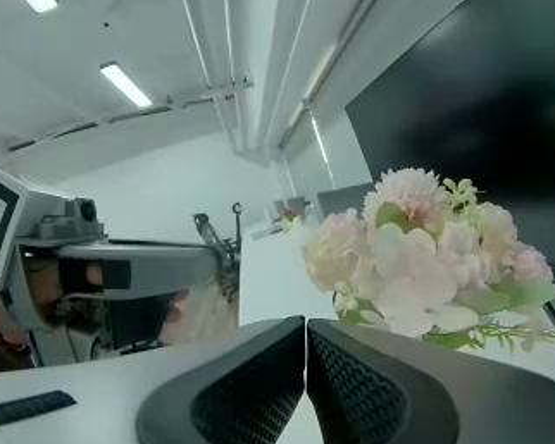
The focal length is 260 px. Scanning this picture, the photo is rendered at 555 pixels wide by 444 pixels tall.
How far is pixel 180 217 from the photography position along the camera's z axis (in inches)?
159.15

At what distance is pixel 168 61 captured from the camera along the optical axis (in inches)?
120.45

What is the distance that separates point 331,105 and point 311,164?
945 millimetres

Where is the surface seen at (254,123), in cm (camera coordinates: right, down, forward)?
(-29.8, -119.3, 300.5)

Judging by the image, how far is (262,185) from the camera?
4.201 meters

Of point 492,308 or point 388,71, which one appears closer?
point 492,308

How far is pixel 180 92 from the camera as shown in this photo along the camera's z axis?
12.865 feet

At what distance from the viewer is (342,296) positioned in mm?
144

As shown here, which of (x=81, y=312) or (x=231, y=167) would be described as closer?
(x=81, y=312)

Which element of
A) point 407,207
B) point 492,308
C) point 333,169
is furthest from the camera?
point 333,169

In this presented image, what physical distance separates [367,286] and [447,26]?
0.332 meters

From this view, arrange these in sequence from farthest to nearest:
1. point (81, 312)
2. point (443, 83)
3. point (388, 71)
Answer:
point (388, 71) → point (443, 83) → point (81, 312)

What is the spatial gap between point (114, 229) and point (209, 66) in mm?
3507

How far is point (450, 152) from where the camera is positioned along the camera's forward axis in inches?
12.46

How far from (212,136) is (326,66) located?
127.09 inches

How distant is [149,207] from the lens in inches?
158.96

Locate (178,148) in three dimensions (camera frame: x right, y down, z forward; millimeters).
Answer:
(-1695, -1201, 4186)

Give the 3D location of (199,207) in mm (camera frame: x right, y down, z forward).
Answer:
(-1242, -216, 4074)

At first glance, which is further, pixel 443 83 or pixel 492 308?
pixel 443 83

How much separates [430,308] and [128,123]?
5.241 metres

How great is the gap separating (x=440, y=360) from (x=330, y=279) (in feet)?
0.280

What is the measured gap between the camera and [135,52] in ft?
8.961

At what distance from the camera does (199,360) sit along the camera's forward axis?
0.246 ft
